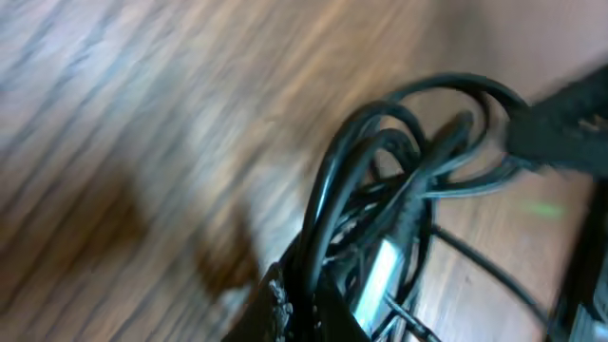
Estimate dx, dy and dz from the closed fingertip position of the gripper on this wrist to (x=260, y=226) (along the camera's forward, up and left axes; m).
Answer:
(0.039, 0.010, 0.018)

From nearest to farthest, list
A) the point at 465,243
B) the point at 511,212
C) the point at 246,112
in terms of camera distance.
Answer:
1. the point at 246,112
2. the point at 465,243
3. the point at 511,212

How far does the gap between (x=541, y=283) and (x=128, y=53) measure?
37.9 cm

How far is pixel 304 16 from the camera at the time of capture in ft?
0.448

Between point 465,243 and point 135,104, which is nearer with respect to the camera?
point 135,104

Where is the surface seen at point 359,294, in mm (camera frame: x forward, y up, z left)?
(115, -46, -20)

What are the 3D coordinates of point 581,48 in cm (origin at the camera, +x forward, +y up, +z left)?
(30.1, 12.1, -27.2)

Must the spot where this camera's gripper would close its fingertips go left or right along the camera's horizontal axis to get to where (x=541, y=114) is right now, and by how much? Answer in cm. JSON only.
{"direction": "right", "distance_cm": 8.3}

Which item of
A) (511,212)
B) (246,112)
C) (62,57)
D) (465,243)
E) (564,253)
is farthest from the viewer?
(564,253)

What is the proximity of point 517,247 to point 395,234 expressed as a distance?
21.2 cm

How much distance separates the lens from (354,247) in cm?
11.4

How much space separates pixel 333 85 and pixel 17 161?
121 millimetres

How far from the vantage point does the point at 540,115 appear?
0.107m

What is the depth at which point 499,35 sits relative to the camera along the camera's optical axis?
0.220 m

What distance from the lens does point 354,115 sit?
15.1 cm

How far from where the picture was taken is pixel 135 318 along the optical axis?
111mm

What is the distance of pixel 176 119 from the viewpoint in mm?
113

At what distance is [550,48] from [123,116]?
0.331 m

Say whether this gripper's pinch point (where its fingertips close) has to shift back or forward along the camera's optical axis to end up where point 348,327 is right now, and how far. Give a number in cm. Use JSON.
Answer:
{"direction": "back", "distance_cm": 3.6}

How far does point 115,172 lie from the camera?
10.4 centimetres

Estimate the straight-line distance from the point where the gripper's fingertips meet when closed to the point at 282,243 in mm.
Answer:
46

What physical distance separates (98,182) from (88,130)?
0.017 m

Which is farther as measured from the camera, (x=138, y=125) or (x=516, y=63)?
(x=516, y=63)

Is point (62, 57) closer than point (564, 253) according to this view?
Yes

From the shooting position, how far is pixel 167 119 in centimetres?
11.1

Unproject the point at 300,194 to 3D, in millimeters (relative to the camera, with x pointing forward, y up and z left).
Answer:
(143, -10, 2)
